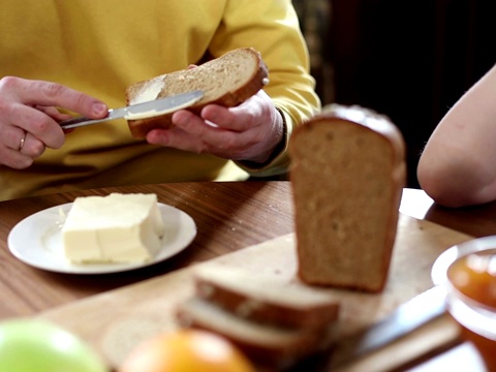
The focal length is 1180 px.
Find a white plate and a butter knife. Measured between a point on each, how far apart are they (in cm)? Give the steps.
White plate: pixel (51, 248), depth ≈ 106.1 cm
Butter knife: pixel (141, 110), depth ≈ 113.2 cm
Gap across the image ≈ 15.1 cm
Depth gap = 113.2 - 106.1 = 7.1 cm
Total distance = sqrt(gap across the image^2 + depth gap^2) = sqrt(15.1^2 + 7.1^2) = 16.7 cm
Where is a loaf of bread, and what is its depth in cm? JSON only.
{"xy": [347, 196], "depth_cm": 96.0}
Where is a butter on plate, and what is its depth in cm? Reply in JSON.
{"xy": [113, 229], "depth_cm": 101.2}
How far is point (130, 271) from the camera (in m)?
1.026
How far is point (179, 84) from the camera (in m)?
1.205
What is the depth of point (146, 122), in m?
1.154
